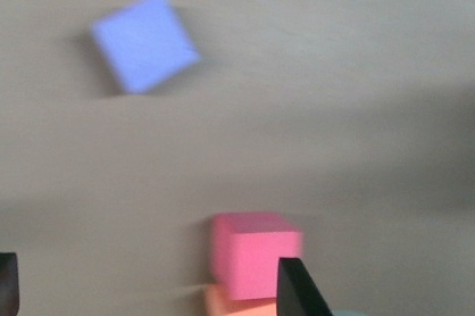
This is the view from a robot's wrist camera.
Is it true or false that the red-pink block at [249, 241] lies on the side of the cube at [143, 42] opposite the right? Answer in JSON.
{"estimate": "false"}
If the cube at [143, 42] and the red-pink block at [249, 241] were both pushed rightward across the camera's view, which of the red-pink block at [249, 241] or the cube at [143, 42] would be in the lead? Answer in JSON.
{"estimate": "the red-pink block"}
